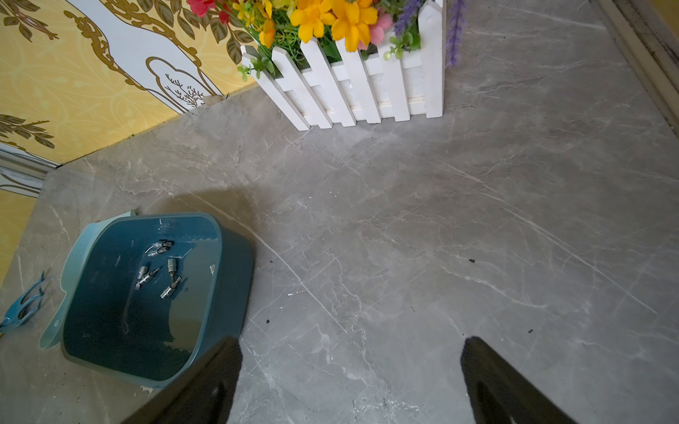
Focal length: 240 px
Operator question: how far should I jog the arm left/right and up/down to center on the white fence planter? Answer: right: 4 millimeters, up: 82 millimeters
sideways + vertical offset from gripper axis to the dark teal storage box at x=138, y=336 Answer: left: 299 millimeters, down: 210 millimeters
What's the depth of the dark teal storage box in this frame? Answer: 339 millimeters
